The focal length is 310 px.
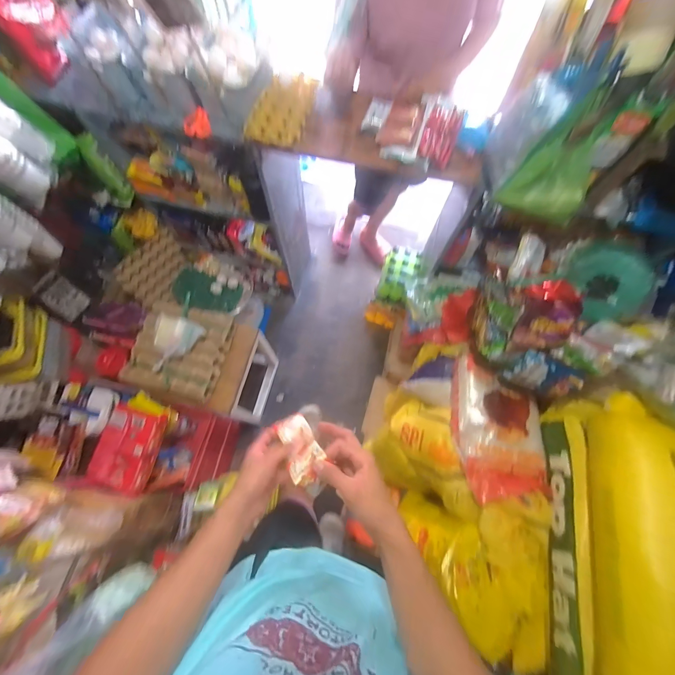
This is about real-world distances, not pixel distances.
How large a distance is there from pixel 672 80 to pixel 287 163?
99.9 cm

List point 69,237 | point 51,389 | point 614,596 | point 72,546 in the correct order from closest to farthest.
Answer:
point 614,596 → point 72,546 → point 51,389 → point 69,237

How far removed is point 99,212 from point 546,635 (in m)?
2.023

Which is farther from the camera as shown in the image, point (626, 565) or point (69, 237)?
point (69, 237)

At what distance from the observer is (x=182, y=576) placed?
0.396m

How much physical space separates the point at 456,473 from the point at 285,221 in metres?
1.090

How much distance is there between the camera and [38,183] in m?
0.813

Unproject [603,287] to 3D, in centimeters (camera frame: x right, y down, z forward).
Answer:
(69.6, -13.0, 81.2)

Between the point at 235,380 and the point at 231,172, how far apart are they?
74.5 centimetres

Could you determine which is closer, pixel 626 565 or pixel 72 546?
pixel 626 565

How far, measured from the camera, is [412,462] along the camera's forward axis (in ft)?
3.381

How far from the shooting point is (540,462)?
33.60 inches

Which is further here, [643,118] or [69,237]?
[69,237]

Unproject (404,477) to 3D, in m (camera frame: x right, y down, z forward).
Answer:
(0.229, 0.481, 1.062)

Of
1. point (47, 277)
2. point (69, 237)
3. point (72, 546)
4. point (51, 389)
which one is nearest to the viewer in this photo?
point (72, 546)

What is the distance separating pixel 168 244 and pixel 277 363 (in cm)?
78.3

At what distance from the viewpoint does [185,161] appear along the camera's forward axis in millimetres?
1073

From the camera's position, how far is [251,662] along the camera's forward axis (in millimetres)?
285

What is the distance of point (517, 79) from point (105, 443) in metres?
1.470

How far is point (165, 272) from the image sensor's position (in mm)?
1518

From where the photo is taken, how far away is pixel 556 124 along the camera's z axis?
1.960 feet

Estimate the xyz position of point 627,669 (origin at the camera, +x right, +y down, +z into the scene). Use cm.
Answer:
(51.3, 58.6, 54.8)

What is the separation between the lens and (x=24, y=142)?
836 mm
